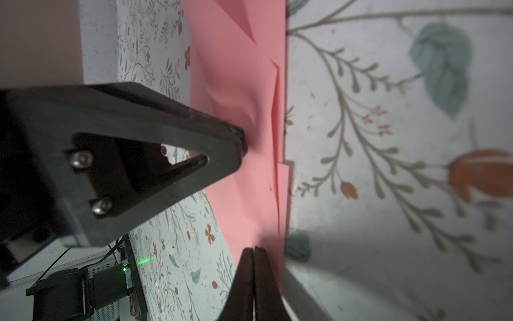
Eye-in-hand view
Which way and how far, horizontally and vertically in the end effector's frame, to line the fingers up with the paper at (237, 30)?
0.3 in to the left and 4.0 in up
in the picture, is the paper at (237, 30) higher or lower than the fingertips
higher
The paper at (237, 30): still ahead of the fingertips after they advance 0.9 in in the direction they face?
yes
